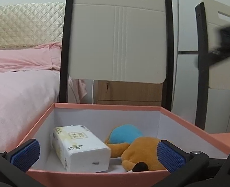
depth to the salmon-pink box @ [89, 179] (centimetres):
15
depth to the white tissue pack @ [79, 148] (centimetres):
33
depth to the spot at pixel [56, 58] (centimetres):
95
depth to the spot at pixel [21, 5] (centimetres):
113
depth to the spot at pixel [177, 108] (centimetres):
147
depth to the spot at pixel [5, 107] (centimetres):
26
